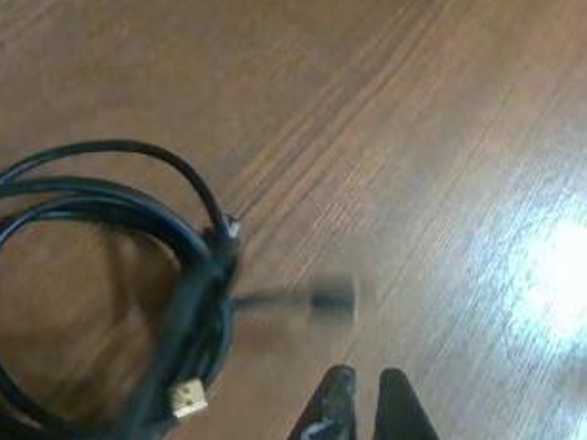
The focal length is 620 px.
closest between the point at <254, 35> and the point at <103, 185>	point at <103, 185>
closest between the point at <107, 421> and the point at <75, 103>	point at <107, 421>
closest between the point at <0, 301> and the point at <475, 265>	point at <0, 301>
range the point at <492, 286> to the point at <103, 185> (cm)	22.2
